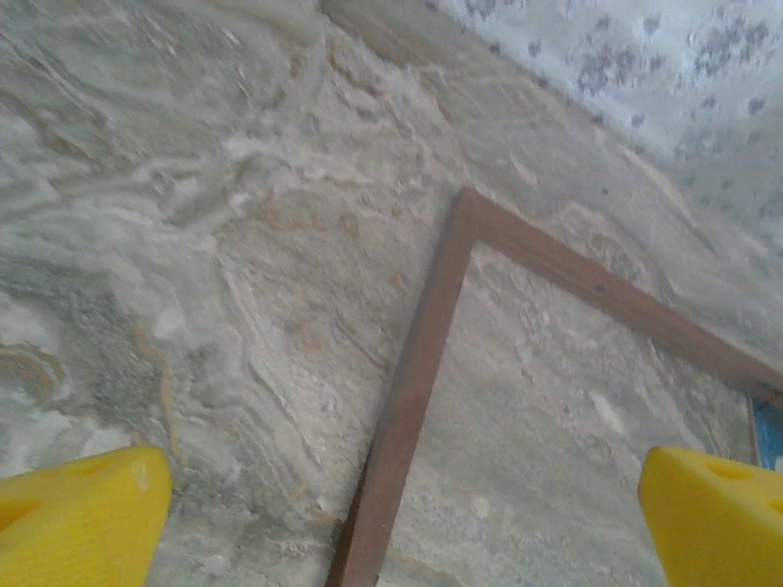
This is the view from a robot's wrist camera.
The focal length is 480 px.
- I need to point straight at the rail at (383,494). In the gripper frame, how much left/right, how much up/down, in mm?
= 9 to the left, 112 down
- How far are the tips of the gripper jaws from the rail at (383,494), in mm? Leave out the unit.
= 147
